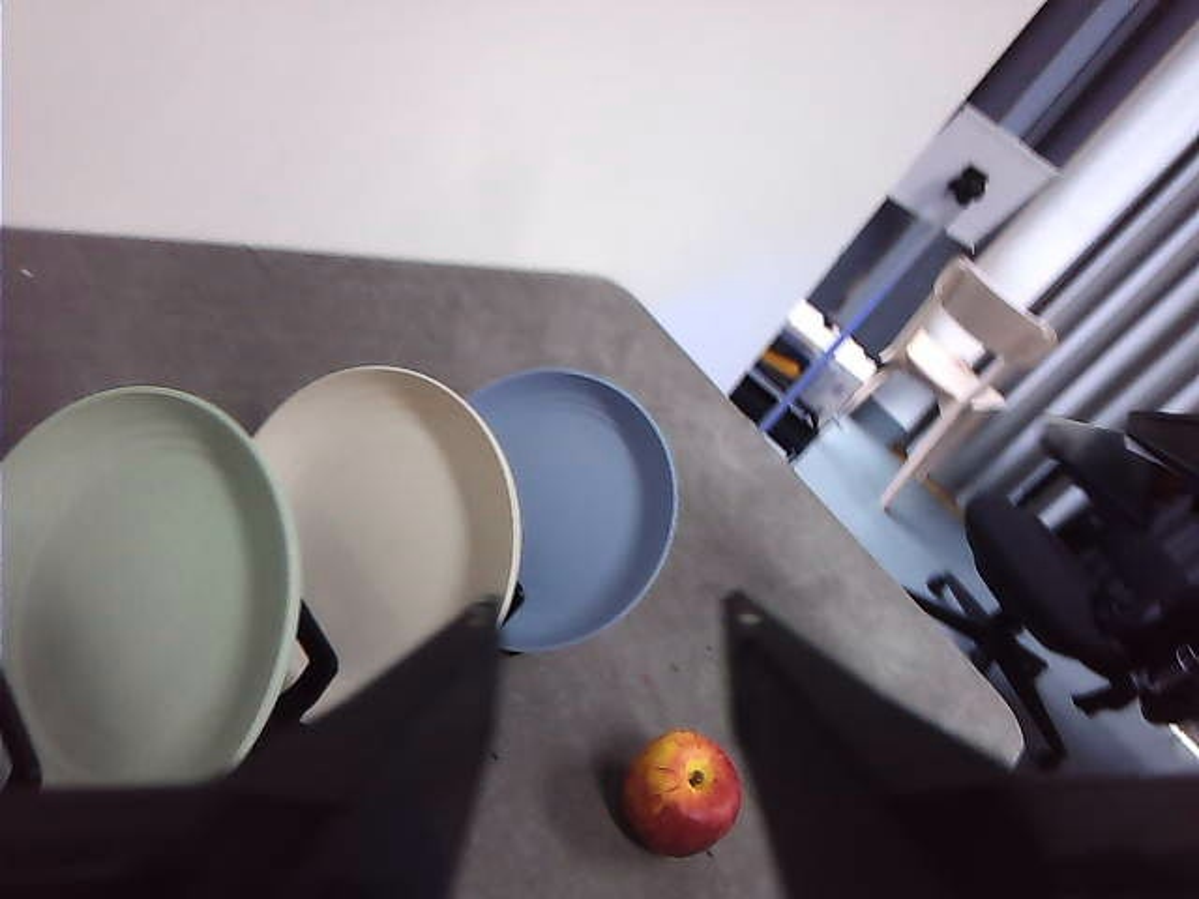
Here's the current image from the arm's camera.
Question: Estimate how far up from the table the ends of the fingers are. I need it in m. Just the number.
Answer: 0.377

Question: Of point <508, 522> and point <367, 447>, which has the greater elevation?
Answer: point <508, 522>

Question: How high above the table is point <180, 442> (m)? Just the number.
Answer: 0.160

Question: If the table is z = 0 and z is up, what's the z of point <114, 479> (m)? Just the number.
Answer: 0.127

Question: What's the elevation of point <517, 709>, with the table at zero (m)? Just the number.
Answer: 0.000

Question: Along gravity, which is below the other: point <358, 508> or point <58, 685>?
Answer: point <58, 685>

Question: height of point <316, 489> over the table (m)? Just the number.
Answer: 0.094

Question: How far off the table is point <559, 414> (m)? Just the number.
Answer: 0.140

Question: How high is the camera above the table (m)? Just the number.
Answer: 0.468

